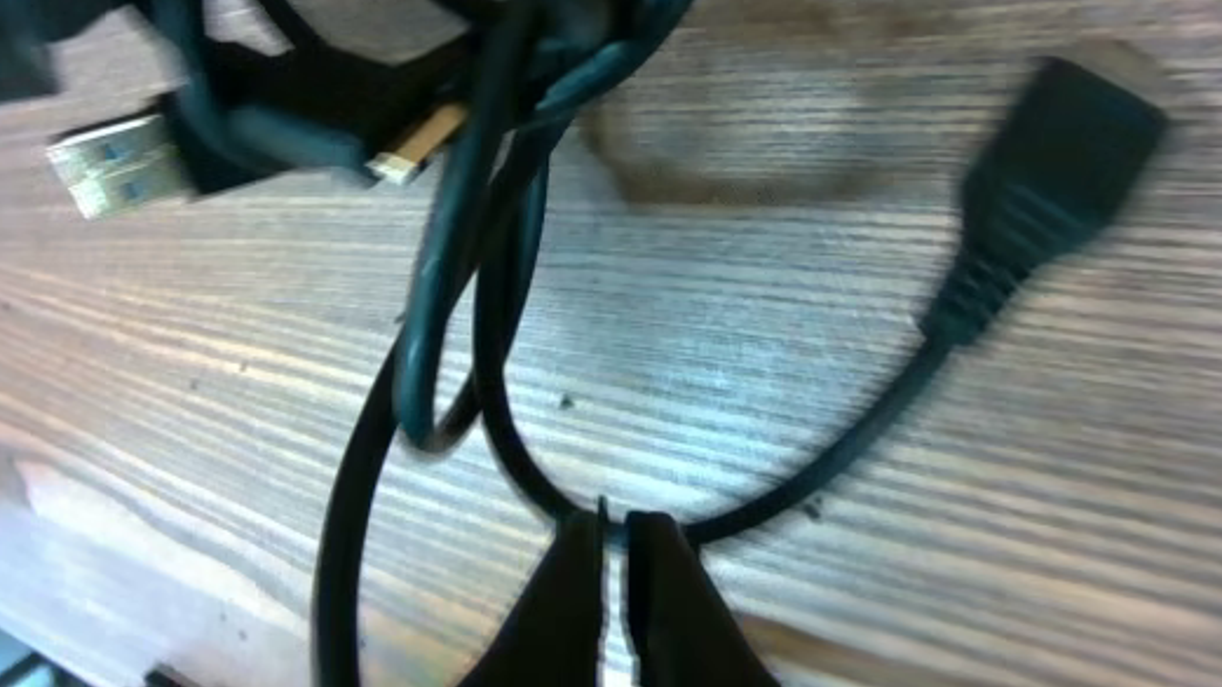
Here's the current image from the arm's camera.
[request] Verify: width of the plug near 1061,162 > 0.3 inches?
[reply] yes
[request] What's your best estimate of how long the plug near 1061,162 is?
[reply] 2.1 inches
